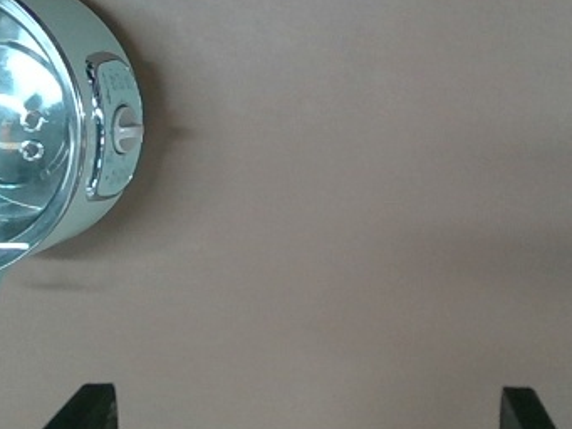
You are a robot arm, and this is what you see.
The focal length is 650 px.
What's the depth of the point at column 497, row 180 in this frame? 59.3 cm
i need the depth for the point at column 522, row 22 55.8 cm
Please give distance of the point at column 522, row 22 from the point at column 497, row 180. 14.6 cm
